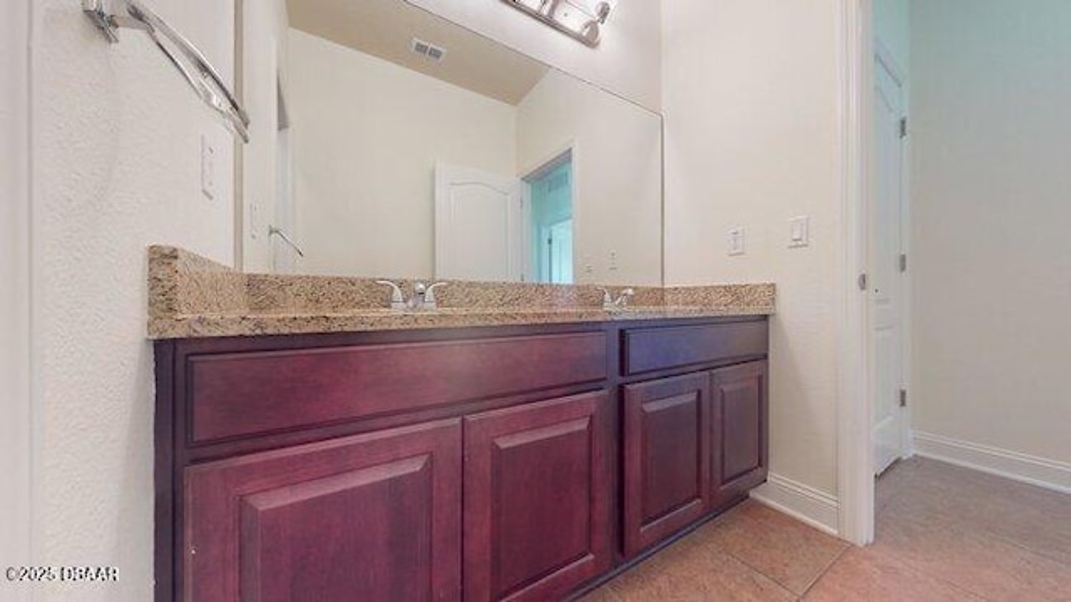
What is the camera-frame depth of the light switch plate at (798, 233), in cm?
168.6
